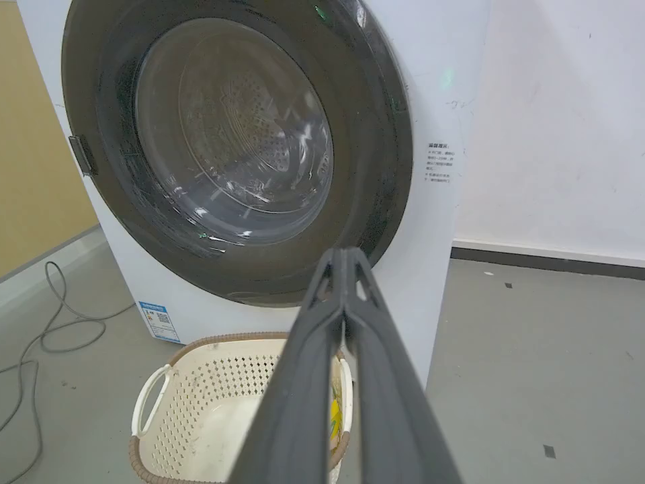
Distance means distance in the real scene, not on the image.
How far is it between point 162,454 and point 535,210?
0.96 meters

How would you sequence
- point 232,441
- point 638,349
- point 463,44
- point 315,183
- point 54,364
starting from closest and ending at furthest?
point 463,44 < point 315,183 < point 232,441 < point 638,349 < point 54,364

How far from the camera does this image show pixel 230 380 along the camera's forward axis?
631 millimetres

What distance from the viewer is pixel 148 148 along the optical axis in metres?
0.51

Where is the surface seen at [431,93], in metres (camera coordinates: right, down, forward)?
(0.116, -0.158, 0.343)

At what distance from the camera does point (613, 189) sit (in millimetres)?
762

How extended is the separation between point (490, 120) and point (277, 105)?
57.6cm

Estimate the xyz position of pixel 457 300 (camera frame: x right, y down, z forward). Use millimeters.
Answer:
(357, 155, 851)

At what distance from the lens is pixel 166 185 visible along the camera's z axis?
21.23 inches

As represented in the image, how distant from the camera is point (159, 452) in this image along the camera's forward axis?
1.584 ft

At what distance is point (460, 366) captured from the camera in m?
0.68

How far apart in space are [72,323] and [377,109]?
3.180 feet

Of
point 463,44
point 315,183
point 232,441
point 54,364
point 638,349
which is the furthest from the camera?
point 54,364

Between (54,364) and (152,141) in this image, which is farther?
(54,364)

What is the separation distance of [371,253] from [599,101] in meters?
0.70

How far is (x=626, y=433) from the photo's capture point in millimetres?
531

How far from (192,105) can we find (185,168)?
10.4cm

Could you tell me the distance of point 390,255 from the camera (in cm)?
46.2

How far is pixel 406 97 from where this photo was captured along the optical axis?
0.32 m

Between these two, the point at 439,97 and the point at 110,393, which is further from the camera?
the point at 110,393

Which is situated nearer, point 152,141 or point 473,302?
point 152,141

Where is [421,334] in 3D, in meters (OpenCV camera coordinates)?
(0.159, 0.149, 0.522)

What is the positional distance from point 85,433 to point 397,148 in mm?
748
